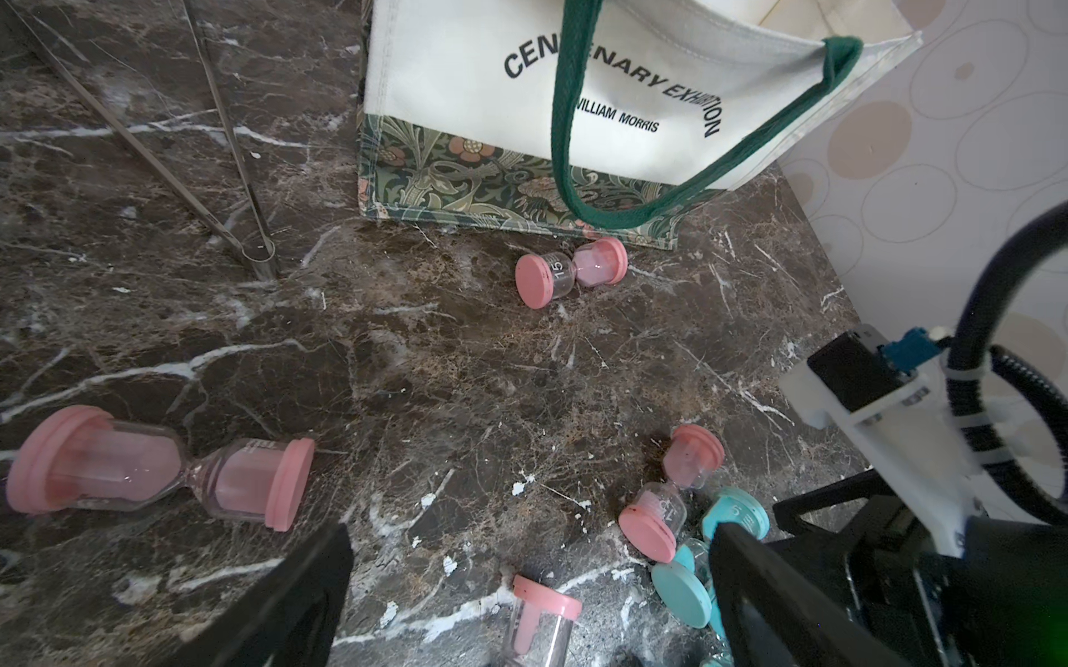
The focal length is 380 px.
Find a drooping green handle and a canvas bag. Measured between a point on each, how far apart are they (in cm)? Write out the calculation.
Drooping green handle: pixel (836, 56), depth ≈ 21.2 cm
Canvas bag: pixel (684, 84), depth ≈ 23.2 cm
Difference in the image plane ≈ 7.8 cm
Depth difference = 23.2 - 21.2 = 2.0 cm
Straight-line distance = √(difference in the image plane² + depth difference²) = √(7.8² + 2.0²) = 8.1 cm
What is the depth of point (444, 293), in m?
0.300
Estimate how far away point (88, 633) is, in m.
0.169
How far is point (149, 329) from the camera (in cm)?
21.6
